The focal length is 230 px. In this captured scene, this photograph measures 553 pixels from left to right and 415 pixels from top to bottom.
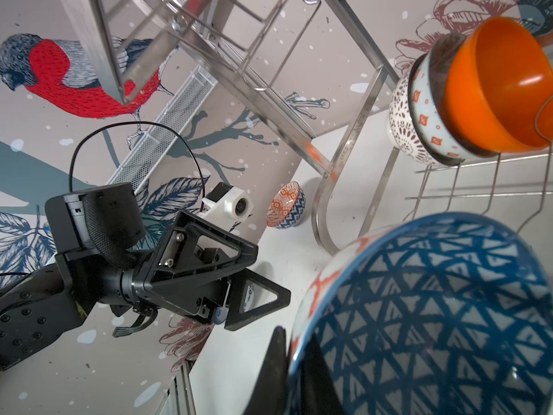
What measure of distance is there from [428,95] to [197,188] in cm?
59.3

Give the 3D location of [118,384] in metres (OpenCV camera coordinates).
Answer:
(-0.379, 0.399, 0.599)

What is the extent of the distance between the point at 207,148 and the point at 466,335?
67.2 cm

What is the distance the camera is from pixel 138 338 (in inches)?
24.19

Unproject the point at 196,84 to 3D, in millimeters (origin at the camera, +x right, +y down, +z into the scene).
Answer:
(-206, -299, 616)

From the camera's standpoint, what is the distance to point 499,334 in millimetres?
102

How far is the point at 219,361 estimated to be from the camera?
1.704 ft

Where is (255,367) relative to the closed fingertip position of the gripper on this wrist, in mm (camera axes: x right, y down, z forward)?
(-42, 215, 324)

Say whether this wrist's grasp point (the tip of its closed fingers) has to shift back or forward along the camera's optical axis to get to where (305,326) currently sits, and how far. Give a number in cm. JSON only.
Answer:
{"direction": "back", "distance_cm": 2.2}

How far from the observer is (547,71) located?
193 millimetres

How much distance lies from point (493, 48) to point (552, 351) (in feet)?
0.770

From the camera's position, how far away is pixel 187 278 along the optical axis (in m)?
0.182

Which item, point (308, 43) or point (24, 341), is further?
point (308, 43)

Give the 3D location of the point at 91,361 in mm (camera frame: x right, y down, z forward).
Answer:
(-425, 333, 577)

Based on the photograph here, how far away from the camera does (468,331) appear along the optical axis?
0.111m

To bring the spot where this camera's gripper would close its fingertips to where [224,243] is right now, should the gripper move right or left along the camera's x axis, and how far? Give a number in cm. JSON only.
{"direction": "left", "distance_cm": 4.8}

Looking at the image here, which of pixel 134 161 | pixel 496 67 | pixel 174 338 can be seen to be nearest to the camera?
pixel 496 67

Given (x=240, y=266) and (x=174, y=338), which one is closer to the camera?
(x=240, y=266)

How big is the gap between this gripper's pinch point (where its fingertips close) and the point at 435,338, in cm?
8.6

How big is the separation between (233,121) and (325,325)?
683 mm

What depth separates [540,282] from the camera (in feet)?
0.282

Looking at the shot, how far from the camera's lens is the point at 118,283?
24.8cm

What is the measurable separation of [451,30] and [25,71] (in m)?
0.824

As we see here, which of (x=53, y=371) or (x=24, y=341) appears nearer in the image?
(x=24, y=341)

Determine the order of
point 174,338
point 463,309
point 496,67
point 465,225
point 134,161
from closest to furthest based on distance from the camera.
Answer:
1. point 465,225
2. point 463,309
3. point 496,67
4. point 134,161
5. point 174,338

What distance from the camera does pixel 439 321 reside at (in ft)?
0.394
